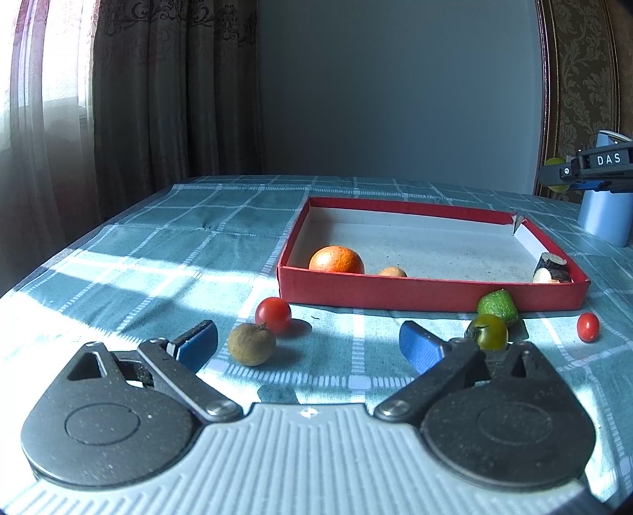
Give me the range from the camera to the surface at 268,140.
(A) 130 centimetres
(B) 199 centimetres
(A) 130 centimetres
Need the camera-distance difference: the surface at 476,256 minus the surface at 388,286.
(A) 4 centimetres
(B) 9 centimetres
(B) 9 centimetres
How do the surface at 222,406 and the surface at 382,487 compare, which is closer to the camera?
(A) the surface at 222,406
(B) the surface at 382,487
(B) the surface at 382,487
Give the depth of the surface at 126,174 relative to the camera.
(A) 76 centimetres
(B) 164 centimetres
(A) 76 centimetres
